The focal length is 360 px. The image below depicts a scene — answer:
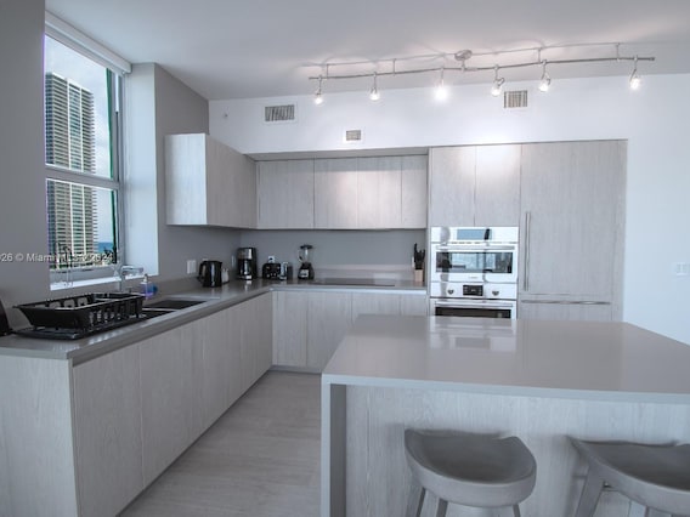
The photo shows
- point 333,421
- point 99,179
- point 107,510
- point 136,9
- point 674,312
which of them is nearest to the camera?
point 333,421

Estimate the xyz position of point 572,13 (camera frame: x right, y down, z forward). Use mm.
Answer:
(1378, -1480, 2165)

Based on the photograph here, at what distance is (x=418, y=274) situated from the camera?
3.72 m

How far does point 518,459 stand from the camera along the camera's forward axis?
1.16 m

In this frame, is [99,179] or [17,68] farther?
[99,179]

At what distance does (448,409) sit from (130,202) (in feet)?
8.79

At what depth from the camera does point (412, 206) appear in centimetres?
355

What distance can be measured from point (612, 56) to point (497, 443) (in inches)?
117

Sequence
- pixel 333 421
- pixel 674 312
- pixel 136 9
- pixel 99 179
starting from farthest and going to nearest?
pixel 674 312 → pixel 99 179 → pixel 136 9 → pixel 333 421

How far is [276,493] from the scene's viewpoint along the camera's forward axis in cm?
190

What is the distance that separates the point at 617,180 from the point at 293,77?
2.89m

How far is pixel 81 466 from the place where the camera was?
1.46 metres

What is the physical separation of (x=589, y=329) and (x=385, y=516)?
1.32m

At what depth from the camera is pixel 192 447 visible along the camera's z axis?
91.2 inches

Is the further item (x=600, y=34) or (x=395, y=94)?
(x=395, y=94)

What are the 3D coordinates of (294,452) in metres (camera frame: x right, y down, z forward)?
(-0.32, 1.21, 2.25)

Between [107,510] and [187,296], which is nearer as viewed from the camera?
[107,510]

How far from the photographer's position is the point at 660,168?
3008 millimetres

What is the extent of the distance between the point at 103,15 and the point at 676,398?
3.25 meters

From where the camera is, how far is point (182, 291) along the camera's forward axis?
9.83ft

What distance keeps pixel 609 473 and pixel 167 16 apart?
9.93ft

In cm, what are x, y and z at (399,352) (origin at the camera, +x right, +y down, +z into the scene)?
(21, 37, 141)

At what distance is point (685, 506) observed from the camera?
0.95 meters
